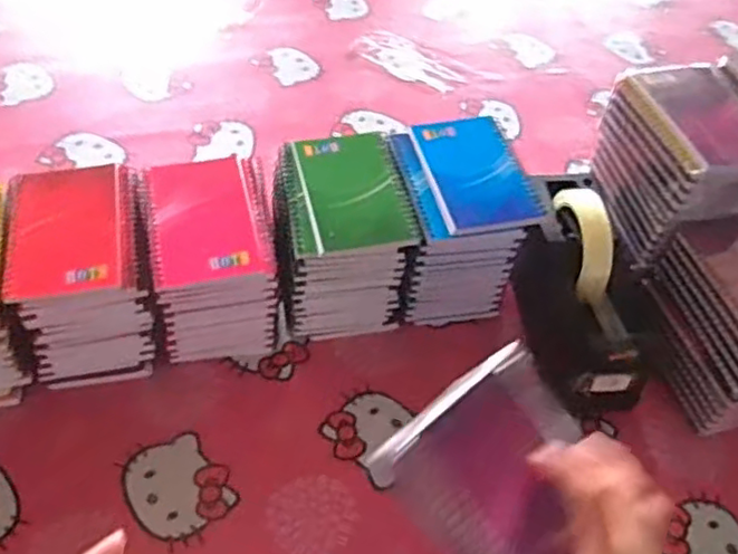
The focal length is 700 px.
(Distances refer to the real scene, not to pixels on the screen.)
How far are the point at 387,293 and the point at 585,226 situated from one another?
6.77 inches

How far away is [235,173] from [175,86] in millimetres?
304

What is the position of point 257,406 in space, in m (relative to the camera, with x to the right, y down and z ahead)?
(-0.094, 0.108, 0.586)

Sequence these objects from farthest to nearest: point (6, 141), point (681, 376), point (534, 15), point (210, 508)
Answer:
point (534, 15) → point (6, 141) → point (681, 376) → point (210, 508)

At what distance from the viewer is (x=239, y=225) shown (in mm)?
557

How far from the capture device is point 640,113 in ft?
2.00

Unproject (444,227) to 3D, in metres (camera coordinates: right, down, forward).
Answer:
(0.061, -0.040, 0.572)

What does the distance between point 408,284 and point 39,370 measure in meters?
0.31

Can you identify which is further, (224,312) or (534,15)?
(534,15)

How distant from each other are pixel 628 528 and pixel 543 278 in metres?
0.29

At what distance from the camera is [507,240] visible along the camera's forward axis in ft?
1.93

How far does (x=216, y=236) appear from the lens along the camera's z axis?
1.793ft

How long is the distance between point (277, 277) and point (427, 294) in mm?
142

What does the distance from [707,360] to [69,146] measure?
0.66 metres

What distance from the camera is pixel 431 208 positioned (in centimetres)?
58.4

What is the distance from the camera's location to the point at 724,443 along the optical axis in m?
0.59

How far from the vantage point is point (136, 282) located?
52.0 cm

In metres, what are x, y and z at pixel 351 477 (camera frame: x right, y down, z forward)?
(-0.014, 0.159, 0.556)

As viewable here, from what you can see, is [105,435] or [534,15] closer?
[105,435]

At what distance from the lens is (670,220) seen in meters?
0.60

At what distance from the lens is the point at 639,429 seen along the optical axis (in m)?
0.60

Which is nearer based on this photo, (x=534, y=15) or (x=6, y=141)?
(x=6, y=141)

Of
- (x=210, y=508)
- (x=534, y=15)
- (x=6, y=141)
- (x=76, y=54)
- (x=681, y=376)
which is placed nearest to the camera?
(x=210, y=508)
